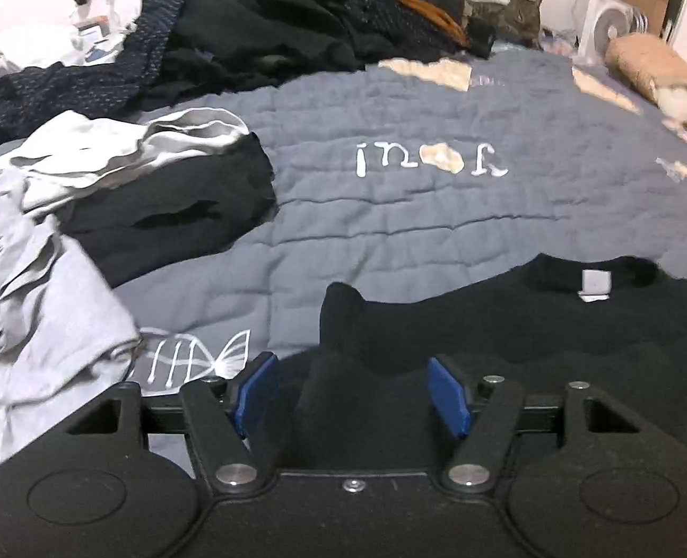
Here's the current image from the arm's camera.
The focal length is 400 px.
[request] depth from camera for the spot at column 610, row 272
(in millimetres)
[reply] 296
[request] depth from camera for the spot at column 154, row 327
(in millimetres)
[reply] 261
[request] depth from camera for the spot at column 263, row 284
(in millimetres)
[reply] 299
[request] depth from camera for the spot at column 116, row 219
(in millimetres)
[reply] 320
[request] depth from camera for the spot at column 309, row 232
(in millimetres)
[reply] 342
